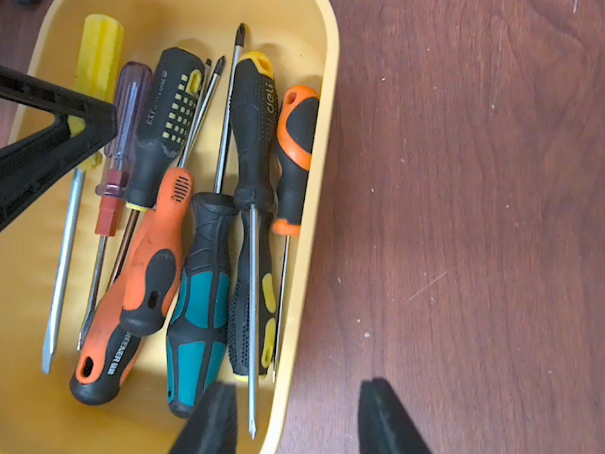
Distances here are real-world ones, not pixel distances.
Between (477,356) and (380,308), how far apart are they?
0.176 feet

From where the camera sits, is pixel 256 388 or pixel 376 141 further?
pixel 376 141

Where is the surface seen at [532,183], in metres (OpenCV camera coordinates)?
(0.126, -0.023, 0.236)

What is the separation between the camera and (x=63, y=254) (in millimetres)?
248

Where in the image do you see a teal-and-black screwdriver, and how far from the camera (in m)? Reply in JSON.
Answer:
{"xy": [201, 316], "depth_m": 0.230}

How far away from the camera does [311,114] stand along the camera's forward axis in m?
0.231

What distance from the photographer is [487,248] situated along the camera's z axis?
0.782 feet

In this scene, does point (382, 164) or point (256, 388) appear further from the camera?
point (382, 164)

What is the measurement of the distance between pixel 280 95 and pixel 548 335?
18.9 cm

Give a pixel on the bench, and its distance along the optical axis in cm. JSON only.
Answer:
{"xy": [574, 183], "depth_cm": 23.3}

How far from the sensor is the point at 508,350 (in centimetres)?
23.4

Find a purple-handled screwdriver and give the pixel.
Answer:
(125, 103)

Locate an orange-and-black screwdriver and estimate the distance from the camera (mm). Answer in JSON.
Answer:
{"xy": [132, 289], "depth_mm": 223}

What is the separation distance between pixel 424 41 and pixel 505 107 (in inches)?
2.34

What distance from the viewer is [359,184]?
9.90 inches

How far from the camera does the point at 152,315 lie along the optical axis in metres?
0.224

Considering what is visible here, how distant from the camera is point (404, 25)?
0.253 metres

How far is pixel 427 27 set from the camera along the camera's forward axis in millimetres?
250

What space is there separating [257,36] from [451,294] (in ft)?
0.599

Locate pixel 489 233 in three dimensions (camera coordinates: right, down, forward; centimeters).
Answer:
(10.2, 0.2, 23.9)
